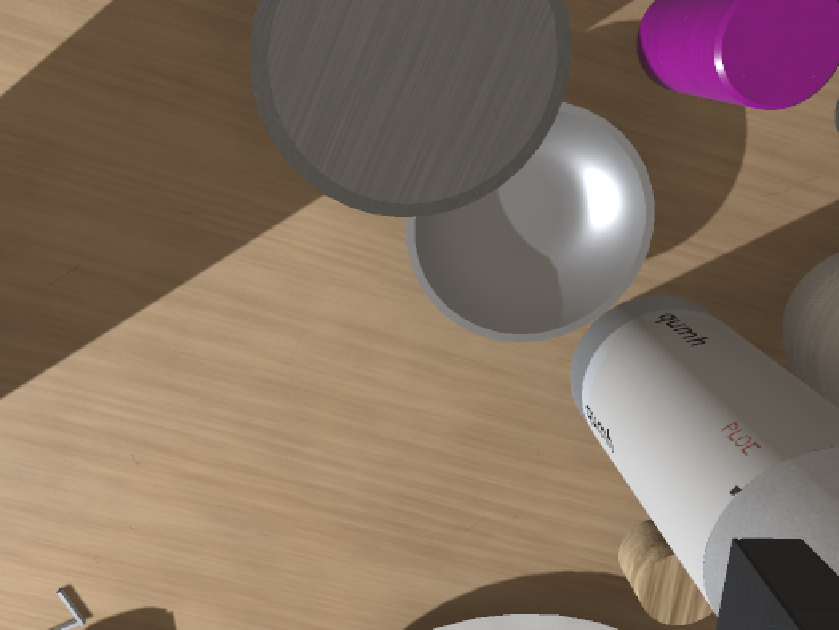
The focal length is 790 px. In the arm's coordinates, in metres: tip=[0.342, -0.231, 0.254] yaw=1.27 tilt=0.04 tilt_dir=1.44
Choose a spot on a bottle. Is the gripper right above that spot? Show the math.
Bottle: pixel (708, 434)
Going straight down, the gripper lands at: (321, 237)
Error right in the image: about 0.108 m
Error up in the image: about -0.031 m
Image right, in the arm's axes = (cos(yaw), sin(yaw)) = (cos(1.27), sin(1.27)) = (0.296, 0.955)
Image up, in the arm's axes = (-sin(yaw), cos(yaw)) = (-0.955, 0.296)
Move = error right * image right + error up * image up = 0.108 * (0.296, 0.955) + (-0.031) * (-0.955, 0.296) = (0.062, 0.094) m
Goal = tip + move = (0.342, -0.231) + (0.062, 0.094) = (0.404, -0.137) m
Length of the move = sqrt(0.062^2 + 0.094^2) = 0.113 m
Lined up (within 0.02 m)? 0.113 >= 0.02, so no
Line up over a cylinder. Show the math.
Cylinder: pixel (743, 39)
Going straight down, the gripper lands at: (321, 237)
Error right in the image: about 0.117 m
Error up in the image: about 0.075 m
Image right, in the arm's axes = (cos(yaw), sin(yaw)) = (cos(1.27), sin(1.27)) = (0.296, 0.955)
Image up, in the arm's axes = (-sin(yaw), cos(yaw)) = (-0.955, 0.296)
Move = error right * image right + error up * image up = 0.117 * (0.296, 0.955) + 0.075 * (-0.955, 0.296) = (-0.037, 0.134) m
Goal = tip + move = (0.342, -0.231) + (-0.037, 0.134) = (0.305, -0.097) m
Length of the move = sqrt((-0.037)^2 + 0.134^2) = 0.139 m
Already lined up (within 0.02 m)? 0.139 >= 0.02, so no
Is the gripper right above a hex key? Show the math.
Hex key: pixel (72, 610)
Going straight down, the gripper lands at: (321, 237)
Error right in the image: about -0.103 m
Error up in the image: about -0.164 m
Image right, in the arm's axes = (cos(yaw), sin(yaw)) = (cos(1.27), sin(1.27)) = (0.296, 0.955)
Image up, in the arm's axes = (-sin(yaw), cos(yaw)) = (-0.955, 0.296)
Move = error right * image right + error up * image up = -0.103 * (0.296, 0.955) + (-0.164) * (-0.955, 0.296) = (0.126, -0.147) m
Goal = tip + move = (0.342, -0.231) + (0.126, -0.147) = (0.468, -0.378) m
Length of the move = sqrt(0.126^2 + (-0.147)^2) = 0.194 m
Lined up (within 0.02 m)? 0.194 >= 0.02, so no
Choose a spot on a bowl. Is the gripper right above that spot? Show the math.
Bowl: pixel (542, 237)
Going straight down, the gripper lands at: (321, 237)
Error right in the image: about 0.082 m
Error up in the image: about 0.001 m
Image right, in the arm's axes = (cos(yaw), sin(yaw)) = (cos(1.27), sin(1.27)) = (0.296, 0.955)
Image up, in the arm's axes = (-sin(yaw), cos(yaw)) = (-0.955, 0.296)
Move = error right * image right + error up * image up = 0.082 * (0.296, 0.955) + 0.001 * (-0.955, 0.296) = (0.023, 0.079) m
Goal = tip + move = (0.342, -0.231) + (0.023, 0.079) = (0.365, -0.152) m
Length of the move = sqrt(0.023^2 + 0.079^2) = 0.082 m
Lined up (within 0.02 m)? 0.082 >= 0.02, so no
